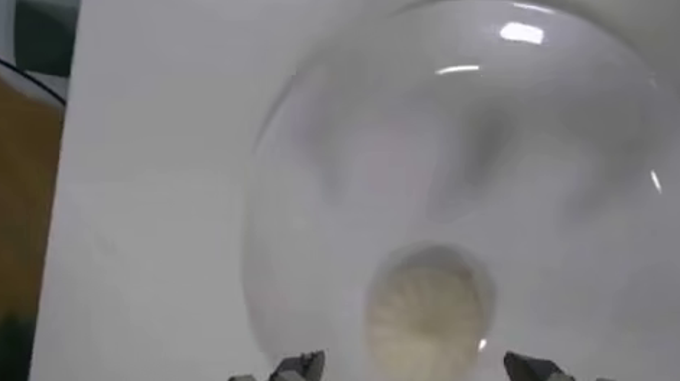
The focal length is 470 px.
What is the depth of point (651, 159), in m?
0.309
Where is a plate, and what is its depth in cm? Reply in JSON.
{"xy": [562, 199], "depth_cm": 32.1}
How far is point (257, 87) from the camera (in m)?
0.330
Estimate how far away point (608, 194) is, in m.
0.318
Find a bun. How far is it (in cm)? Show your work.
Location: (425, 322)
Opposite edges: (365, 326), (485, 326)
Apparent span = 485 - 365 = 120 px
Real span: about 8.3 cm
Distance from the camera = focal length * real span / apparent span = 470 * 8.3 / 120 = 32.5 cm
